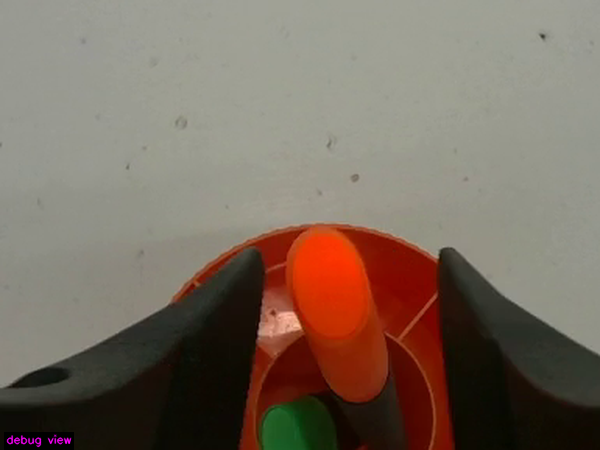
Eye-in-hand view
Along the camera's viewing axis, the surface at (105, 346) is 9.7 centimetres out.
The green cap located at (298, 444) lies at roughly 18.7 centimetres from the camera.
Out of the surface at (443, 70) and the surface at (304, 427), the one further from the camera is the surface at (443, 70).
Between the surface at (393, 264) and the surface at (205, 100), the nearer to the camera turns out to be the surface at (393, 264).
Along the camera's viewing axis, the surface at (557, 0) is 43.7 centimetres out.
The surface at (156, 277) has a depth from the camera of 33.5 centimetres.
